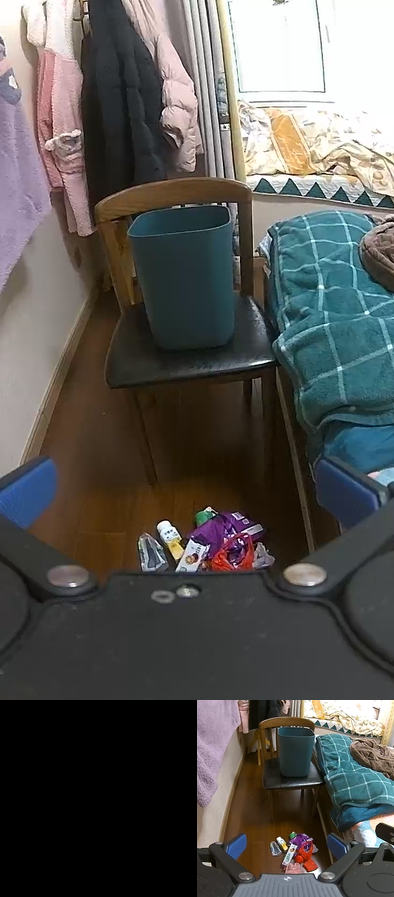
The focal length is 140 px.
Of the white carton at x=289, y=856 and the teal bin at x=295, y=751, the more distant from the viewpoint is the white carton.
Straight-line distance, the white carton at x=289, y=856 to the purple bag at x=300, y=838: 16.7 centimeters.
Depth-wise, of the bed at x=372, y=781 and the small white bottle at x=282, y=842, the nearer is the bed.
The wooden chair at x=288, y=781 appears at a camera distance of 90.0 centimeters.
